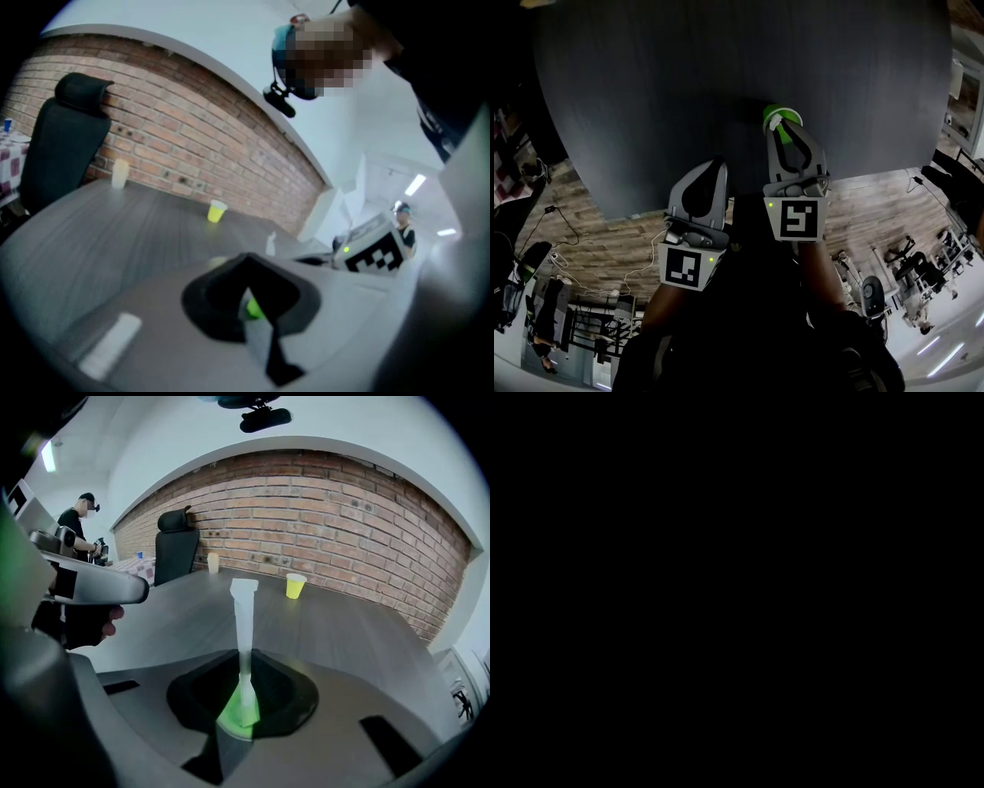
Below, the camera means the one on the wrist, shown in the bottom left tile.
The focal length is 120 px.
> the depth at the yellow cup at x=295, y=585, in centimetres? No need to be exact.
37 cm
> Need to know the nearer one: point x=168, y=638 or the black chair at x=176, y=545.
point x=168, y=638
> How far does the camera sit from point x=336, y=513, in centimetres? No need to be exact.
36 cm
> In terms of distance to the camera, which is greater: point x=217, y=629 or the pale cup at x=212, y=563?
the pale cup at x=212, y=563
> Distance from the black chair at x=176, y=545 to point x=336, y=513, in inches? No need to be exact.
35 in
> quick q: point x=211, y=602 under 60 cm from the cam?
yes
